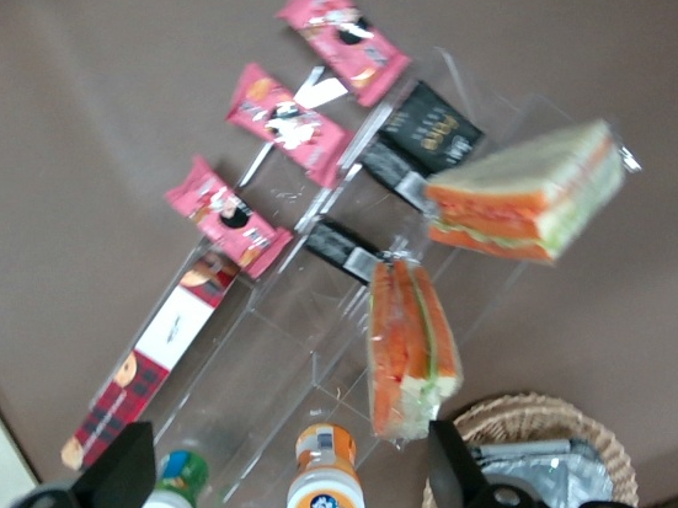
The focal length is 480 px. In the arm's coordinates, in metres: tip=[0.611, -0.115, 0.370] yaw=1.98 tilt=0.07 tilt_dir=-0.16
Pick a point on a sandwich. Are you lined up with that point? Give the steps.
Sandwich: at (529, 196)
Going straight down, the gripper lands at: (330, 247)
Gap right in the picture ≈ 0.124 m
Gap up in the picture ≈ 0.066 m
Picture right, in the arm's axes = (cos(yaw), sin(yaw)) = (cos(1.98), sin(1.98)) = (-0.398, 0.917)
Picture up, in the arm's axes = (-sin(yaw), cos(yaw)) = (-0.917, -0.398)
Move = gap right * picture right + gap up * picture up = 0.124 * (-0.398, 0.917) + 0.066 * (-0.917, -0.398) = (-0.110, 0.087) m
Goal = tip + move = (0.611, -0.115) + (-0.110, 0.087) = (0.501, -0.028) m
Length of the move = sqrt((-0.110)^2 + 0.087^2) = 0.140 m
Lined up (within 0.02 m)? 0.140 >= 0.02, so no
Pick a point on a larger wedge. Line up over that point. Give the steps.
Larger wedge: at (410, 348)
Going straight down, the gripper lands at: (330, 247)
Gap right in the picture ≈ 0.057 m
Gap up in the picture ≈ -0.030 m
Picture right, in the arm's axes = (cos(yaw), sin(yaw)) = (cos(1.98), sin(1.98)) = (-0.398, 0.917)
Picture up, in the arm's axes = (-sin(yaw), cos(yaw)) = (-0.917, -0.398)
Move = gap right * picture right + gap up * picture up = 0.057 * (-0.398, 0.917) + (-0.030) * (-0.917, -0.398) = (0.005, 0.064) m
Goal = tip + move = (0.611, -0.115) + (0.005, 0.064) = (0.616, -0.051) m
Length of the move = sqrt(0.005^2 + 0.064^2) = 0.064 m
Lined up before the move (within 0.02 m)? 0.064 >= 0.02, so no
